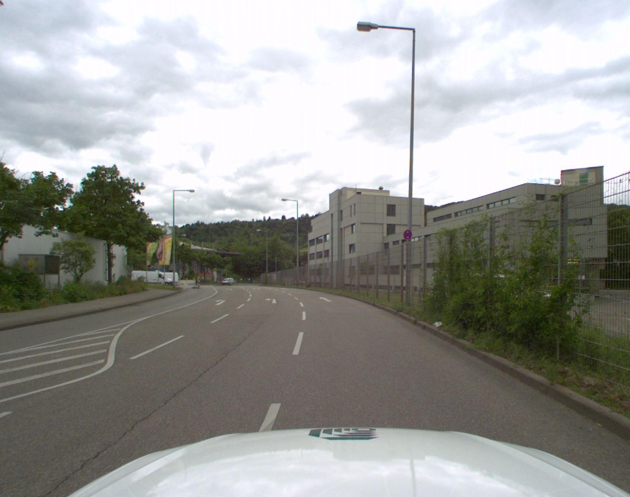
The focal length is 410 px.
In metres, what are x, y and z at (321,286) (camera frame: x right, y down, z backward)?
(0.81, 3.87, -41.00)

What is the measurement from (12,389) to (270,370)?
361 centimetres

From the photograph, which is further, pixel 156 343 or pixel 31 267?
pixel 31 267

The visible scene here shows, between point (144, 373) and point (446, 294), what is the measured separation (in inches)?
297

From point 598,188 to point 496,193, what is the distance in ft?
166

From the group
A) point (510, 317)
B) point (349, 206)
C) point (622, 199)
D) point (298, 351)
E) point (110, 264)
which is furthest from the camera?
point (349, 206)

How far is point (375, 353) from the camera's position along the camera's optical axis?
7.84 meters

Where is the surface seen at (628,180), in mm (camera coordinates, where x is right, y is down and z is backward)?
(3557, -756, -4498)

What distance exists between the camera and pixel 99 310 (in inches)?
811

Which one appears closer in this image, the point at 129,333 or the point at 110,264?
the point at 129,333

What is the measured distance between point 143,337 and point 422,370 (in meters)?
7.72

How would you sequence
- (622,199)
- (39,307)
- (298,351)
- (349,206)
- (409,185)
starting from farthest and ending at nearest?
(349,206) → (39,307) → (409,185) → (298,351) → (622,199)

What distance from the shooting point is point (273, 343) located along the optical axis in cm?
920

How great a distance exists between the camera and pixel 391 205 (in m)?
73.9

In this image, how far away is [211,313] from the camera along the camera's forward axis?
1797 cm

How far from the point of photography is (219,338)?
33.6 ft

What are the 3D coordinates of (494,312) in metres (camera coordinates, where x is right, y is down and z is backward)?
(3.48, 1.23, -7.64)

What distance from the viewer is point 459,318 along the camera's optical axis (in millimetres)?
9502

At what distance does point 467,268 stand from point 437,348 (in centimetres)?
247

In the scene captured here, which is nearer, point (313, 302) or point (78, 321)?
point (78, 321)

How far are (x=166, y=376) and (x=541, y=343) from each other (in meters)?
5.90

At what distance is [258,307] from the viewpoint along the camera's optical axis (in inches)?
817

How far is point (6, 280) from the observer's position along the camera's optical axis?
20.0 m
